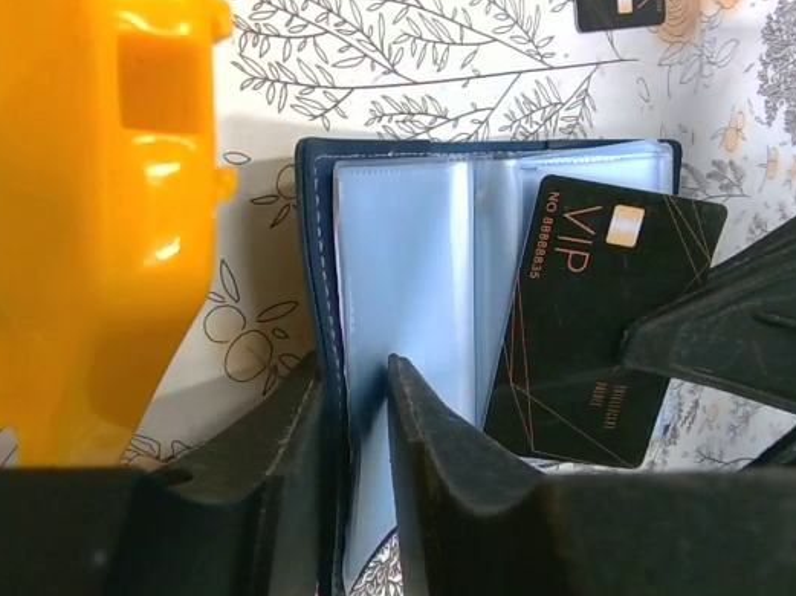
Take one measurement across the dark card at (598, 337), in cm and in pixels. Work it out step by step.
Physical span: about 8.2 cm
Edges: (568, 461), (636, 189)
Apparent span = sqrt((636 - 568)^2 + (461 - 189)^2) = 280 px
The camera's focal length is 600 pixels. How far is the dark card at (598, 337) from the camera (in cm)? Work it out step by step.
Depth = focal length * physical span / apparent span = 600 * 8.2 / 280 = 17.6 cm
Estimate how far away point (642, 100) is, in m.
0.218
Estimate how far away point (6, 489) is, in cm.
3.3
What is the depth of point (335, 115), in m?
0.145
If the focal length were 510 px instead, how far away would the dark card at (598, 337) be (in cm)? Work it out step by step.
Depth = focal length * physical span / apparent span = 510 * 8.2 / 280 = 14.9 cm
